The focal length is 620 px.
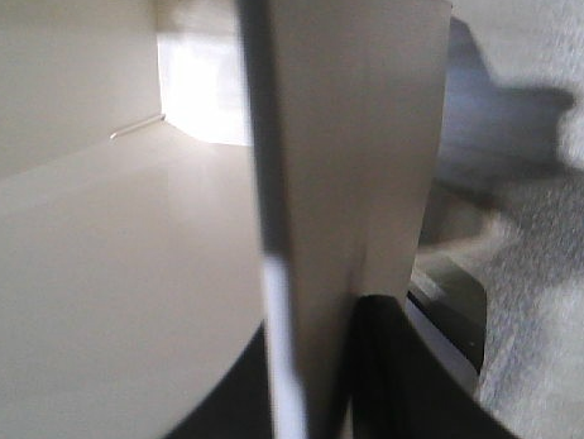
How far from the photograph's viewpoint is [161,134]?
82.9cm

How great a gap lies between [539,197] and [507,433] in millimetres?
647

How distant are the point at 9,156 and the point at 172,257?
0.850 feet

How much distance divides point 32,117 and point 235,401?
0.567m

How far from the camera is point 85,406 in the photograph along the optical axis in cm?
25.5

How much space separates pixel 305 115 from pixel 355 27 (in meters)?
0.026

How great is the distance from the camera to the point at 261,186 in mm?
72

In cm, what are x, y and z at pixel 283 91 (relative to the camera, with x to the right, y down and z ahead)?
(-0.1, -1.5, 7.1)

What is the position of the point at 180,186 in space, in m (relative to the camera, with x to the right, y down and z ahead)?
(-0.101, -0.030, 0.579)

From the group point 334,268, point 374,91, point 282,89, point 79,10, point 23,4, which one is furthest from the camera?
point 79,10

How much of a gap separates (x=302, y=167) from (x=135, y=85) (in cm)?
72.2

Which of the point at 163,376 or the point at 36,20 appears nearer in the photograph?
the point at 163,376

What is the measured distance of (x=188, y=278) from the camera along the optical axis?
1.097 ft

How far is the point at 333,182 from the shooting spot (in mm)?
94

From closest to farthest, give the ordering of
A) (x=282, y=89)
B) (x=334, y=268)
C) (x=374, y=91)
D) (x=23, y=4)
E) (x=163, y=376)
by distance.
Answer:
(x=282, y=89), (x=334, y=268), (x=374, y=91), (x=163, y=376), (x=23, y=4)

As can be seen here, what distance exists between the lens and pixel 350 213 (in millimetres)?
106

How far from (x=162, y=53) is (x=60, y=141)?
145 mm

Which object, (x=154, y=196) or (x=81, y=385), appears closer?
(x=81, y=385)

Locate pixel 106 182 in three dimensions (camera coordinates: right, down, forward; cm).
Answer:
(-19.3, -3.9, 67.3)

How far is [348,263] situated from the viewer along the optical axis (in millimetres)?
107

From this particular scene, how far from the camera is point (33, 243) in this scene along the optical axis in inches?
17.48

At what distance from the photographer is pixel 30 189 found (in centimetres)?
58.5

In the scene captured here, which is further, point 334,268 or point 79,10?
point 79,10
